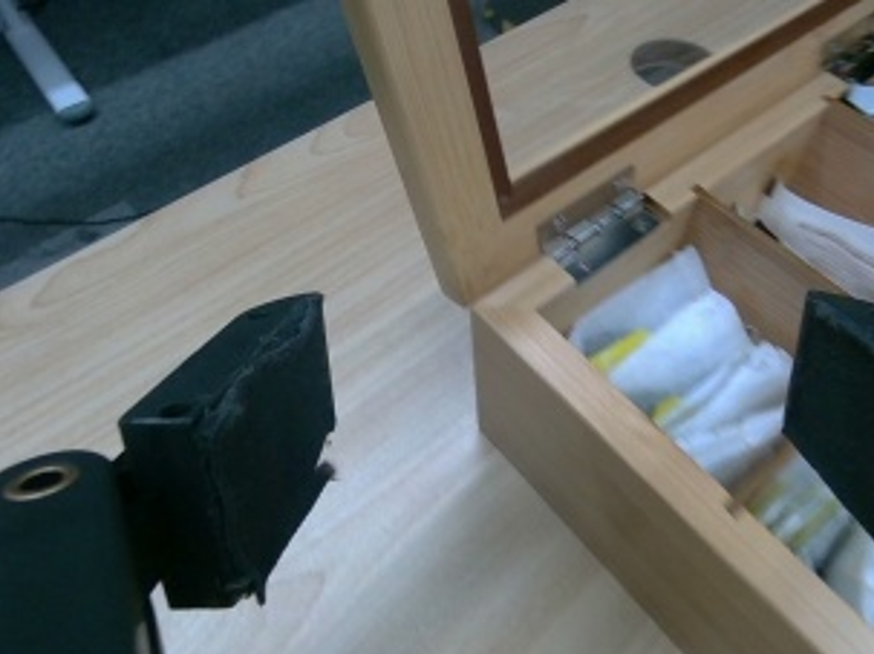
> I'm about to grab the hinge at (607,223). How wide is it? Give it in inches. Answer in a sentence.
From the image, the width of the hinge at (607,223) is estimated at 0.7in.
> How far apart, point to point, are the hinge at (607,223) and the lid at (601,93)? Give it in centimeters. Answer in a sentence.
The real-world distance between the hinge at (607,223) and the lid at (601,93) is approximately 18.2cm.
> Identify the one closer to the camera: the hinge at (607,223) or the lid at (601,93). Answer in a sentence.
In the comparison between the hinge at (607,223) and the lid at (601,93), the closer to the camera is the hinge.
